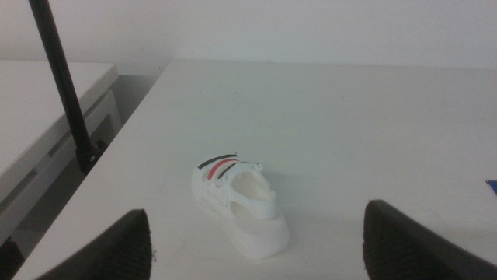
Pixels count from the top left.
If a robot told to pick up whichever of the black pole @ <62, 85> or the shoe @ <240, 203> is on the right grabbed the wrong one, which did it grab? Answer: the black pole
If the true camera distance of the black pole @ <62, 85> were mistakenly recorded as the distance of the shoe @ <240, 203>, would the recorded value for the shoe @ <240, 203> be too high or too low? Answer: too high
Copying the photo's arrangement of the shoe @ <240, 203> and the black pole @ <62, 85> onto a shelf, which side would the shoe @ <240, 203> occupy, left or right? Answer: right
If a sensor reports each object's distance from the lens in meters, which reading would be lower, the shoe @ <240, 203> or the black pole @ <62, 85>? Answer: the shoe
